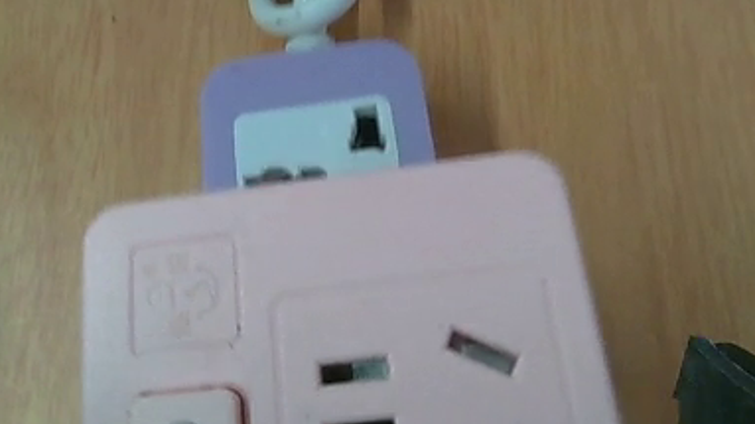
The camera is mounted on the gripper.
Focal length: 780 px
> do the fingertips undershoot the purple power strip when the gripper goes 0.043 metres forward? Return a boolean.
True
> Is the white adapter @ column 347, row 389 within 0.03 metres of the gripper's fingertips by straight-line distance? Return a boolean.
True
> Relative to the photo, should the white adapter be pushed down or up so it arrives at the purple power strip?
Up
